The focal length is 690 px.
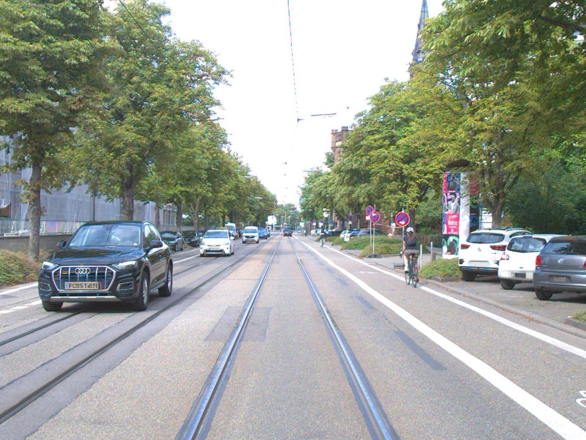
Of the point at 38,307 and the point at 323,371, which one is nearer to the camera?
the point at 323,371

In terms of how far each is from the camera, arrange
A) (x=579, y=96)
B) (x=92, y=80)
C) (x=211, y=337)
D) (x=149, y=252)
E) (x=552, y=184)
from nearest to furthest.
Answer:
(x=211, y=337) → (x=149, y=252) → (x=579, y=96) → (x=92, y=80) → (x=552, y=184)

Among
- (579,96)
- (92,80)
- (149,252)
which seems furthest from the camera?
(92,80)

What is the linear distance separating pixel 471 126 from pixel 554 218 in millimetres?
8889

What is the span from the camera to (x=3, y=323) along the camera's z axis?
1147 centimetres

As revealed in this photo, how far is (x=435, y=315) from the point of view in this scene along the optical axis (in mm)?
12937

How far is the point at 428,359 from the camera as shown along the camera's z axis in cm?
845

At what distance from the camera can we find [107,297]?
12.9 m

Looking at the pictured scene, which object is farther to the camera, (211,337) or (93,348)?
(211,337)

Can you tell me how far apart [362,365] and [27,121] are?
18.1 m

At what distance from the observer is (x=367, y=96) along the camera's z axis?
154ft

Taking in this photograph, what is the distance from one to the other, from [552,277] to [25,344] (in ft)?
37.5

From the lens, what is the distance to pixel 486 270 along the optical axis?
21506 millimetres

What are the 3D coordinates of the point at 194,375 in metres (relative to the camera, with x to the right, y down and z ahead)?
(-1.03, 1.55, 7.24)

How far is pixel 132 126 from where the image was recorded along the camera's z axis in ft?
112

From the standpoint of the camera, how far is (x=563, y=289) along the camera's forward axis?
15442 millimetres

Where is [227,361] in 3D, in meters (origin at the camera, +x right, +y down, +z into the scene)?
(-0.77, 1.58, 8.12)

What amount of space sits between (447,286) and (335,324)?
9.71m

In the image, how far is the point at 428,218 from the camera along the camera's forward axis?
62260mm

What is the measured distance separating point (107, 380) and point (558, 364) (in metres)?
5.24

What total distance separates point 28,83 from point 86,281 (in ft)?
41.2

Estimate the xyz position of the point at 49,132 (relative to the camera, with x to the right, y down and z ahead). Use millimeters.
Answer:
(-8861, -3045, 25217)

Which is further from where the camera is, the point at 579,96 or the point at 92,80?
the point at 92,80
